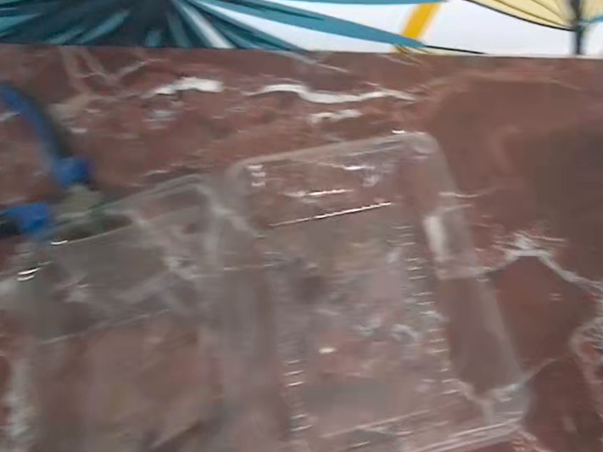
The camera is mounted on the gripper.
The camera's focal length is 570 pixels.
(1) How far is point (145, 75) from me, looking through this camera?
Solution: 45.4 cm
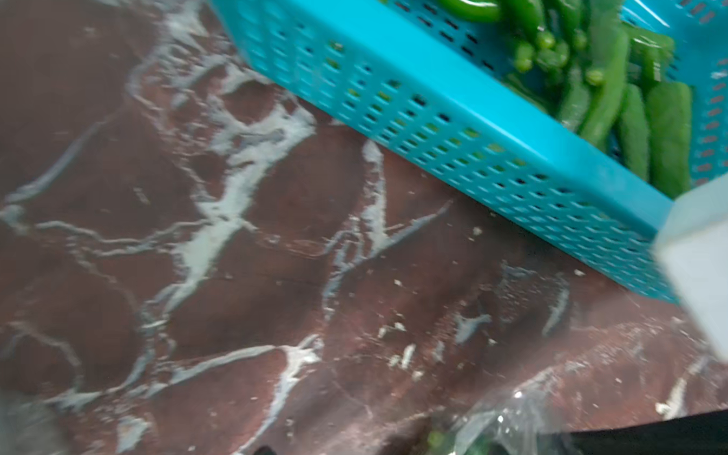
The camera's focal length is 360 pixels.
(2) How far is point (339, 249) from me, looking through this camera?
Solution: 18.6 cm
